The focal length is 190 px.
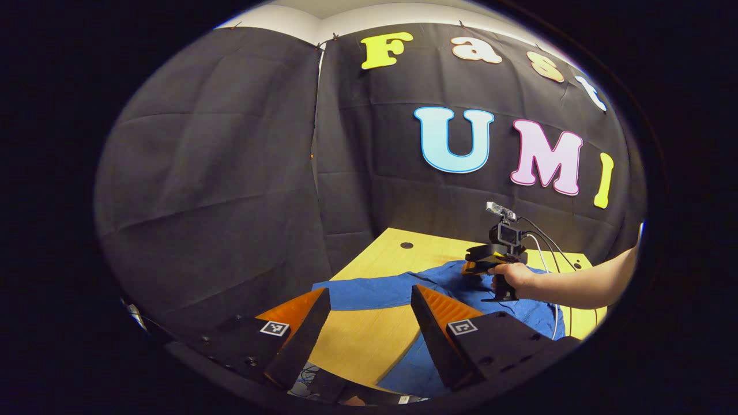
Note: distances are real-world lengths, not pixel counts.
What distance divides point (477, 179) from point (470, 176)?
0.030m

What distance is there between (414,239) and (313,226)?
51.0cm

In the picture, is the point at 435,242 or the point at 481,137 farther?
the point at 435,242

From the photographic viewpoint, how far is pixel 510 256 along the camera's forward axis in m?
0.285

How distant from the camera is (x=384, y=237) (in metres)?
0.825

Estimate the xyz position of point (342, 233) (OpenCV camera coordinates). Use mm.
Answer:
(-150, 142, 1011)

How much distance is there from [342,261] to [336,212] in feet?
1.173

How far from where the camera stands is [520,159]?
0.512 metres

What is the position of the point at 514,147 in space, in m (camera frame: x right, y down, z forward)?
(0.561, -0.281, 0.513)

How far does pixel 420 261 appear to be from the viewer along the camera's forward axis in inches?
23.98

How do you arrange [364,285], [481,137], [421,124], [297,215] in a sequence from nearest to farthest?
[364,285], [481,137], [421,124], [297,215]

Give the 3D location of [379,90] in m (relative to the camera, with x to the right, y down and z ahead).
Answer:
(0.043, -0.624, 0.673)

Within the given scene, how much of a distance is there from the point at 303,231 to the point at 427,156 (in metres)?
0.694

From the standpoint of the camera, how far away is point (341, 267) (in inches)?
42.62

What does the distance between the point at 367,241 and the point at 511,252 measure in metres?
0.825

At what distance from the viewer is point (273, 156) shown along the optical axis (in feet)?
2.196

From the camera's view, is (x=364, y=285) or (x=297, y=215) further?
(x=297, y=215)

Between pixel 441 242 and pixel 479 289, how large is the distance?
1.148 ft

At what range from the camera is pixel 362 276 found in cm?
54.5

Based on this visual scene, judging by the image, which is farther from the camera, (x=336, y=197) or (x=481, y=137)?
(x=336, y=197)

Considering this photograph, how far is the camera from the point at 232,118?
459 millimetres

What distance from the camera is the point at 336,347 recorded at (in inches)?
10.44

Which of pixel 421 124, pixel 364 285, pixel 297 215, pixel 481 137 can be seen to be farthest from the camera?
pixel 297 215
